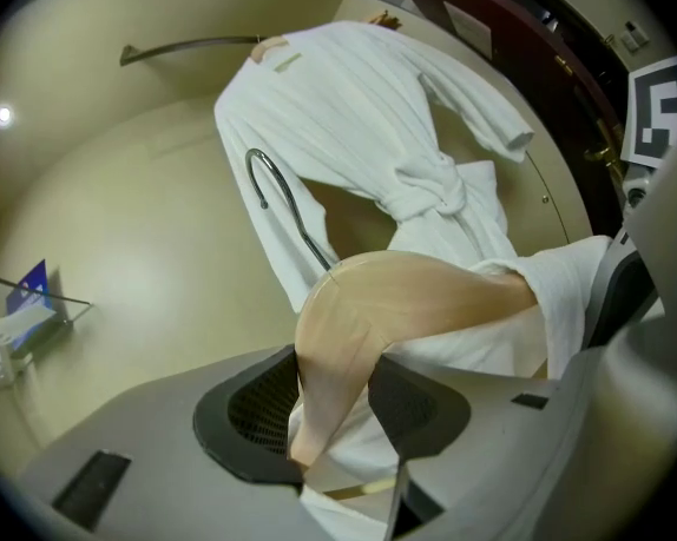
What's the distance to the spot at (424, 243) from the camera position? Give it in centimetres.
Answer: 27.6
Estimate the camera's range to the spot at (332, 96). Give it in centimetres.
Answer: 27.6
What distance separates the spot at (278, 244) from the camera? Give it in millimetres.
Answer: 252
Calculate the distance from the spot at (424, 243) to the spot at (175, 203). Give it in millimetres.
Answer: 568
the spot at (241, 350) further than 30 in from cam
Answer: no
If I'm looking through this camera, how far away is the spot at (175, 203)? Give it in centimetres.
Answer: 33.2
